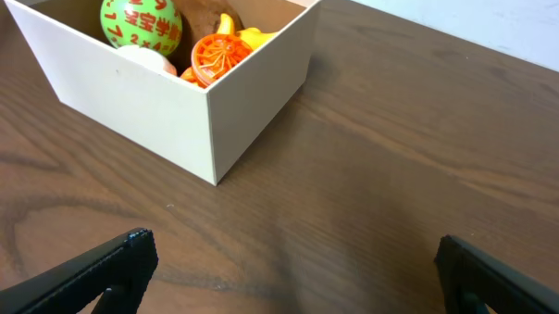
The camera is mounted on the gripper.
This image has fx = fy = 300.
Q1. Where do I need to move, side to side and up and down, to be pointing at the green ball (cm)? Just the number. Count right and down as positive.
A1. -12.8, -6.6

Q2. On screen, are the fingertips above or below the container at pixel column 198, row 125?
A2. Below

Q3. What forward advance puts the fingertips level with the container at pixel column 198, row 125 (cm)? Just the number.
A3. 12.1

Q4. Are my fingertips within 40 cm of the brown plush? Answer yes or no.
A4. Yes

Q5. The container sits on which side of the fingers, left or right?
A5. left

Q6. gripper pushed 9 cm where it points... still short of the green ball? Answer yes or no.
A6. Yes

